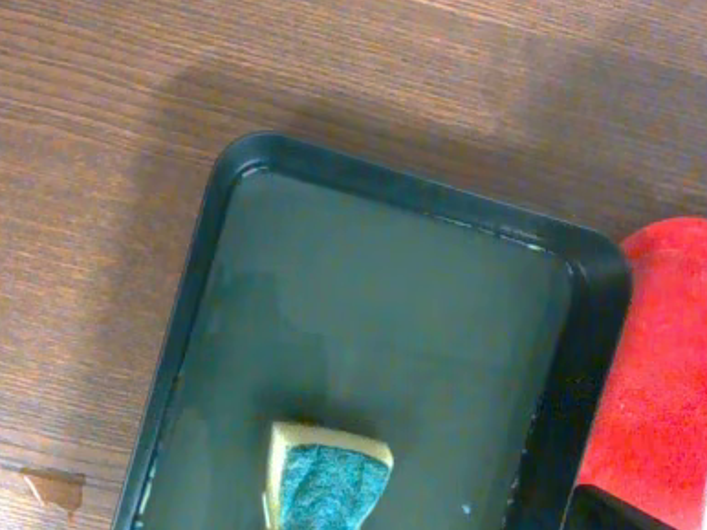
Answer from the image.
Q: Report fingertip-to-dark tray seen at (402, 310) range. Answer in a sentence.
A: The fingertips are 0.208m from the dark tray seen at (402, 310).
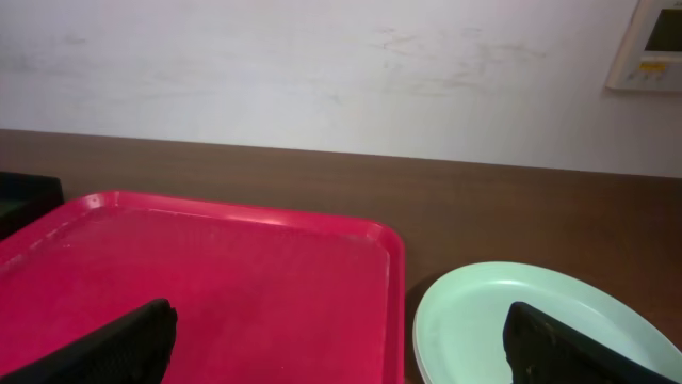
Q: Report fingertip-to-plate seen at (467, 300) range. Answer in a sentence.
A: The fingertips are 0.250m from the plate seen at (467, 300).
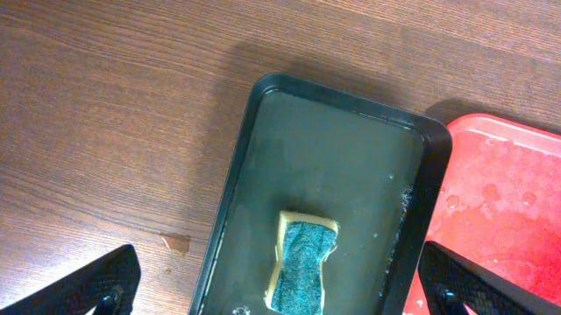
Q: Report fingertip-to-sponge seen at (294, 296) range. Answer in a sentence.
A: The fingertips are 0.194m from the sponge seen at (294, 296).
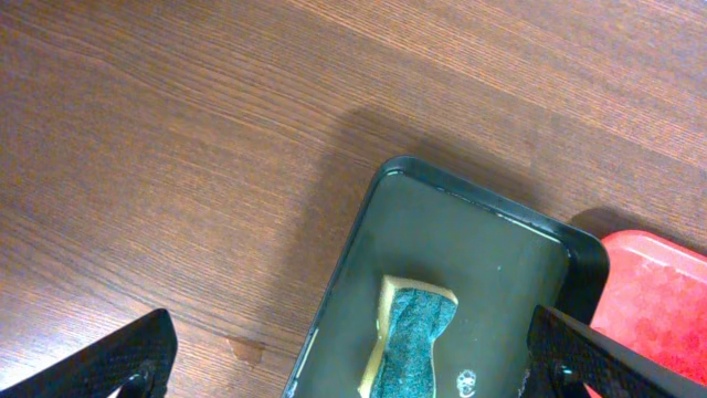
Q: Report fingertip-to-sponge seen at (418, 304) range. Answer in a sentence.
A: The fingertips are 0.177m from the sponge seen at (418, 304).
